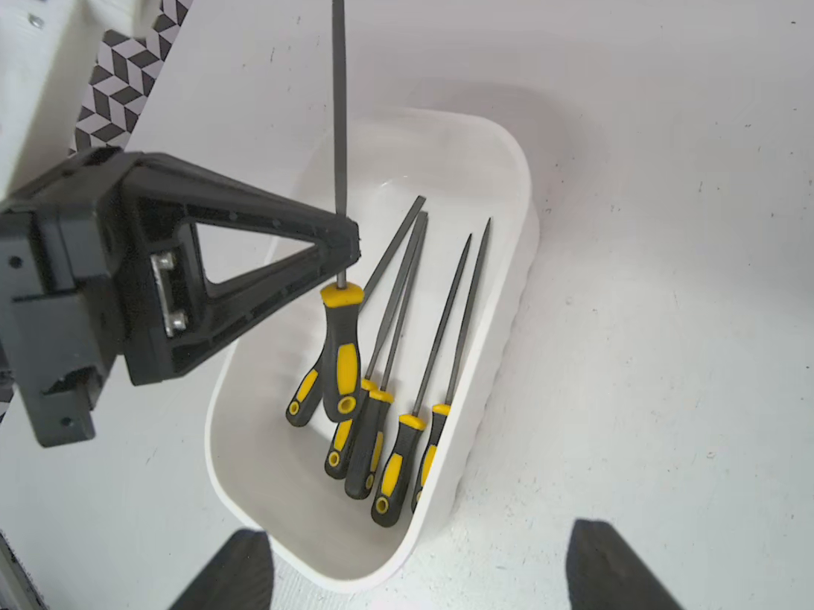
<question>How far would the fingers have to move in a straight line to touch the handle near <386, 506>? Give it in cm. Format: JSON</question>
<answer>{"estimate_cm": 21.5}</answer>
